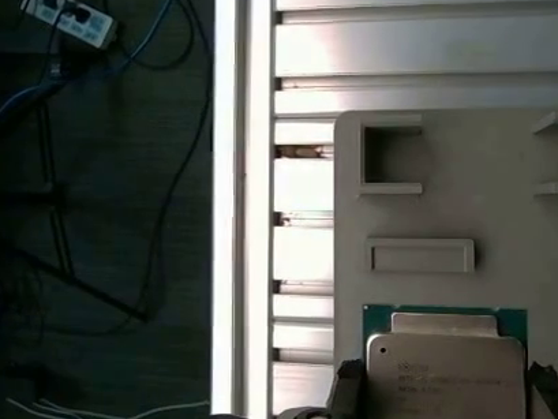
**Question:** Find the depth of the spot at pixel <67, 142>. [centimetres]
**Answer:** It's 125.2 cm away.

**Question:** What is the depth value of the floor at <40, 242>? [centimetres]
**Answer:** 125.8 cm or so.

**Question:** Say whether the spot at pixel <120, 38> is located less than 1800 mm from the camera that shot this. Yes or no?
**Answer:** Yes.

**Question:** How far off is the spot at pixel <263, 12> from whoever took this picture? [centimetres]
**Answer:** The spot at pixel <263, 12> sits about 31.8 cm away.

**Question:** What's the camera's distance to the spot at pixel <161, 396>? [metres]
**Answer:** Maybe 1.217 m.

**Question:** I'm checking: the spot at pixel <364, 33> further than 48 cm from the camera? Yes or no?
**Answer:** No.

